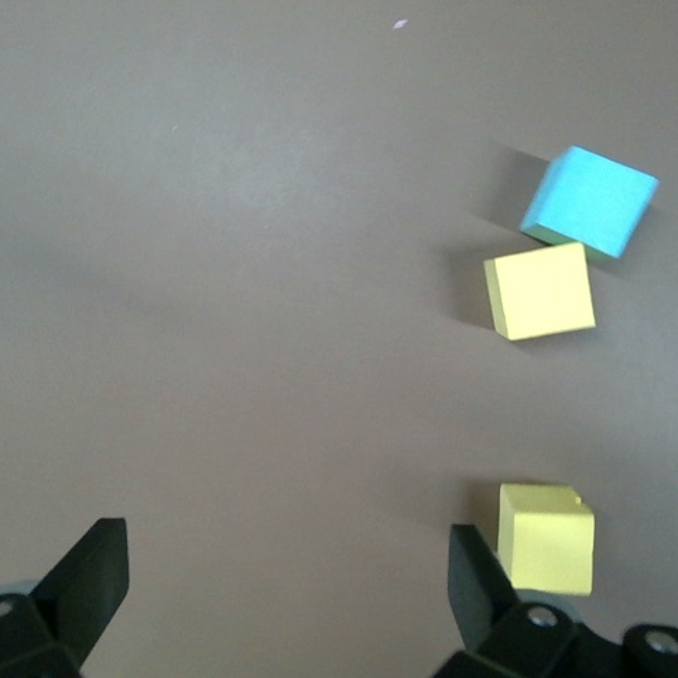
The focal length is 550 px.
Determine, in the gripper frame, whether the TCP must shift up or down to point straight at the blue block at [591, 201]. Move the gripper up.
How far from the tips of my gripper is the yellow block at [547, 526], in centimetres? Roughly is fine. I'd put it at 31 centimetres.
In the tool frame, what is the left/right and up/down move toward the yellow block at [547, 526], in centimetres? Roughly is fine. It's 18 centimetres right and 10 centimetres down.
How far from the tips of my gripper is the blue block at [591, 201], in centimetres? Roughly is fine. I'd put it at 33 centimetres.
